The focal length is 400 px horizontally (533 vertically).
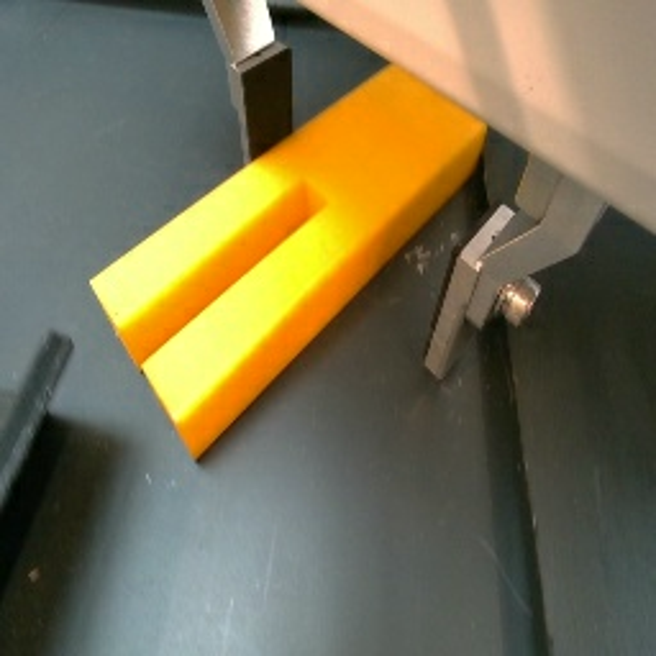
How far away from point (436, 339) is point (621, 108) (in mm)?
97

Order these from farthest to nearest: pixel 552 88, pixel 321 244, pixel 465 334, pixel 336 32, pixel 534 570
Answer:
pixel 336 32 → pixel 465 334 → pixel 321 244 → pixel 534 570 → pixel 552 88

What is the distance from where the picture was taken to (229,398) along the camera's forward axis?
0.384 feet

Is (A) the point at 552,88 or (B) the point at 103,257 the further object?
(B) the point at 103,257

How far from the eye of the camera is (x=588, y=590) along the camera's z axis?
0.295 ft

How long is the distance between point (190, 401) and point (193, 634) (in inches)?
1.75

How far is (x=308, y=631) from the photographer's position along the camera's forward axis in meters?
0.102

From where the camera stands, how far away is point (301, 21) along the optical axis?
244 mm

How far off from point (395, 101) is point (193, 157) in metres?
0.094

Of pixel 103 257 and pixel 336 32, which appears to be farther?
pixel 336 32

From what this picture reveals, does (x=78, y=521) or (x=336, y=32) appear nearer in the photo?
(x=78, y=521)

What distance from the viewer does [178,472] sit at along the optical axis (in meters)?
0.120

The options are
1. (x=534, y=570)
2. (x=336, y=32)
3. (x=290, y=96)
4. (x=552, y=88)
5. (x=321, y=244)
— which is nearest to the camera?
(x=552, y=88)

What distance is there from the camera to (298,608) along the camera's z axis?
10.4 centimetres

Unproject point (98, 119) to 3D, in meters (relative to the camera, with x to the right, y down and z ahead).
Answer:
(-0.112, -0.080, 0.200)

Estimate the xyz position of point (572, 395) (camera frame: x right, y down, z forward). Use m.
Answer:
(0.070, 0.014, 0.111)

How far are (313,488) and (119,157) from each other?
150 mm

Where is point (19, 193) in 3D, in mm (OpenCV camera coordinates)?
(-133, -45, 175)

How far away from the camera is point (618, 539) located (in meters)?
0.090

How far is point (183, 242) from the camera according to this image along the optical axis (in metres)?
0.133

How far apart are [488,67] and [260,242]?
86 mm

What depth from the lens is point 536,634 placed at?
0.332ft

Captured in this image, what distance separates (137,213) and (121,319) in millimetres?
61
